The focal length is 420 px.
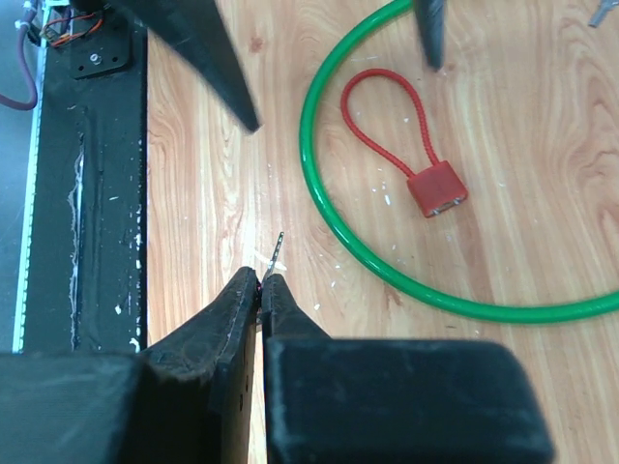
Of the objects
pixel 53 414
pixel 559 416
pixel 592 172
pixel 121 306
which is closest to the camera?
pixel 53 414

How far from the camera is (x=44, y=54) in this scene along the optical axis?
436 mm

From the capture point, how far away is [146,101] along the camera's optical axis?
0.402 m

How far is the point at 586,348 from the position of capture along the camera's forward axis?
0.945 feet

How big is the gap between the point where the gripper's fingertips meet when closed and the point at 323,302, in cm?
18.1

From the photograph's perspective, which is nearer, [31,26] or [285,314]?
[285,314]

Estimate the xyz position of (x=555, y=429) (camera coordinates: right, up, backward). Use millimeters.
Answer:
(158, -128, -280)

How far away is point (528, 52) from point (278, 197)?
0.763ft

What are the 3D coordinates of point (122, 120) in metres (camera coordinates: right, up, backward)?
(-0.186, 0.111, -0.397)

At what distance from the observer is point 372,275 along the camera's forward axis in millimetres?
322

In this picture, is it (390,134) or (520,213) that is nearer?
(520,213)

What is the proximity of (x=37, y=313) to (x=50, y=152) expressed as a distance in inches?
6.39

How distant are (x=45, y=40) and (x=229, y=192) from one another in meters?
0.302

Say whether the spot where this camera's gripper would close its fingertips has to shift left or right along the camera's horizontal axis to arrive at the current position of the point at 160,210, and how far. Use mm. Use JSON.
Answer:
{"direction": "left", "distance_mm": 118}

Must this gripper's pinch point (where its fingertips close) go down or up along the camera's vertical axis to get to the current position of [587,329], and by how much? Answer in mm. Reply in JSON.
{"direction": "down", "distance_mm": 48}

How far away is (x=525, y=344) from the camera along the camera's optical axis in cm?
29.4

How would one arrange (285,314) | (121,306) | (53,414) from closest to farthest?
(53,414) < (285,314) < (121,306)

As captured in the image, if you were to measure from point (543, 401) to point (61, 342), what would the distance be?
14.90 inches

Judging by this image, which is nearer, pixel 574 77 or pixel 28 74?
pixel 574 77

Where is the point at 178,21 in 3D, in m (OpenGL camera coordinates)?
(-0.045, 0.071, -0.137)

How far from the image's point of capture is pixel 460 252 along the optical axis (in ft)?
1.036

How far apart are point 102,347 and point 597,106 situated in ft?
1.441

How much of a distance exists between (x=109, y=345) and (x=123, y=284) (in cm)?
5.3

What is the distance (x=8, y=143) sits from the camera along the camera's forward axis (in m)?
0.415

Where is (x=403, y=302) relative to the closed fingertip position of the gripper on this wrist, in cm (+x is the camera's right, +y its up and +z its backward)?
(8.7, -3.5, -16.5)

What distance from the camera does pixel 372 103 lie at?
1.169 ft

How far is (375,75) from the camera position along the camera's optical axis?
362 mm
